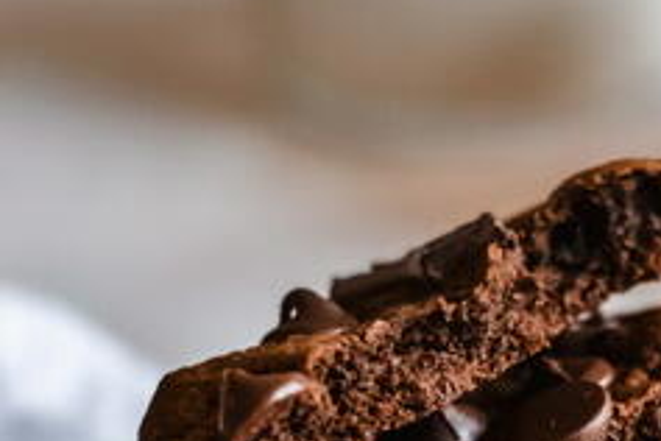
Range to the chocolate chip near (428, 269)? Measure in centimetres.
37.3 cm.

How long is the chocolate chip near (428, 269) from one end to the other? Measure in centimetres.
2.1 cm end to end.

